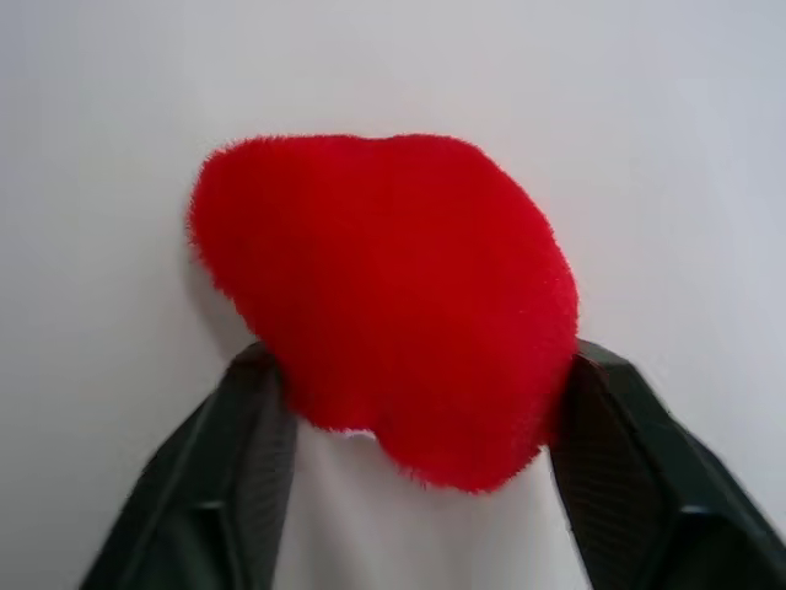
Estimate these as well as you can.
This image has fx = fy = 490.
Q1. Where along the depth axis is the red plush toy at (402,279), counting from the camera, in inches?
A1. roughly 2.9 inches

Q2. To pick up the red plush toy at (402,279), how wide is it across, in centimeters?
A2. roughly 5.3 centimeters

